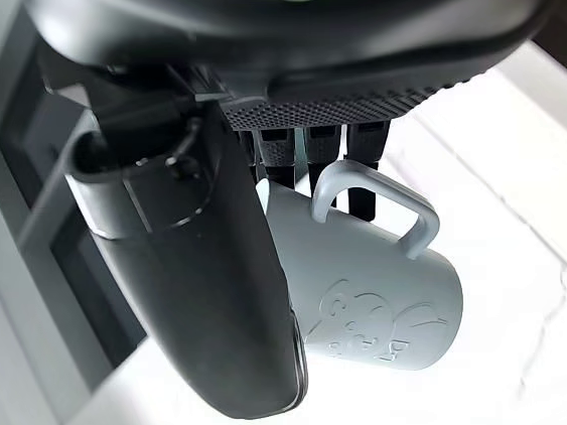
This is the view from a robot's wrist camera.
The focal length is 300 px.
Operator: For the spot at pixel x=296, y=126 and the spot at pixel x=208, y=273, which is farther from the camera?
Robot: The spot at pixel x=296, y=126 is further away.
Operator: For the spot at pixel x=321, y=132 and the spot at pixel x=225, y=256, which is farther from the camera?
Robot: The spot at pixel x=321, y=132 is further away.
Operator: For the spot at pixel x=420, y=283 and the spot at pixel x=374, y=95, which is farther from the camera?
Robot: The spot at pixel x=420, y=283 is further away.
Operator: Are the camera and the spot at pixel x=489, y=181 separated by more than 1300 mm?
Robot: no
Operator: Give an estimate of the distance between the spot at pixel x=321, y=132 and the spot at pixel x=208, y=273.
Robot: Estimated: 91 mm.
